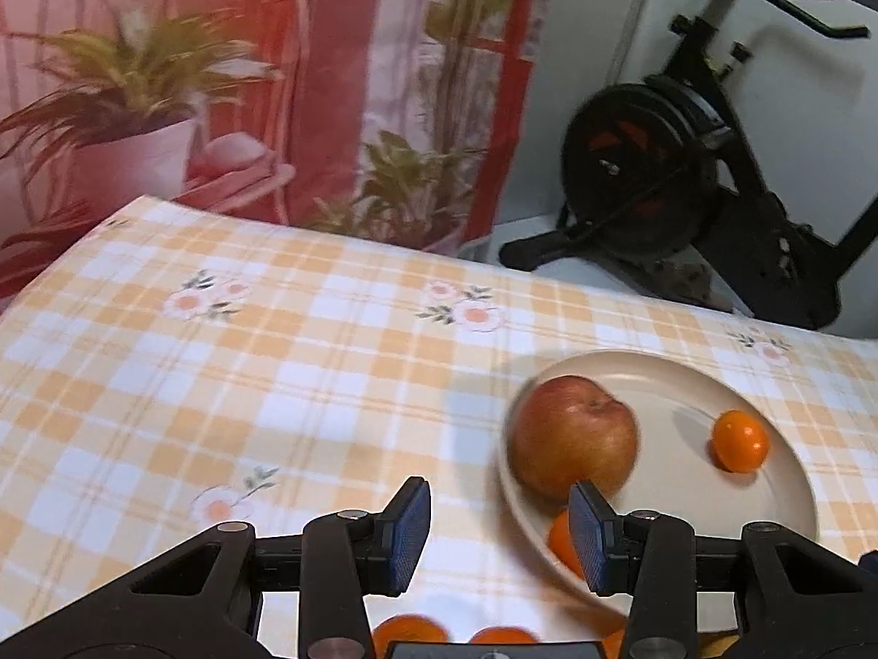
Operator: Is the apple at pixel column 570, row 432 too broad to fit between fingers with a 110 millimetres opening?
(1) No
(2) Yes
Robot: 1
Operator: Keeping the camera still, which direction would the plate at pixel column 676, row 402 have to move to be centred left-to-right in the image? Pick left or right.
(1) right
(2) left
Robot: 2
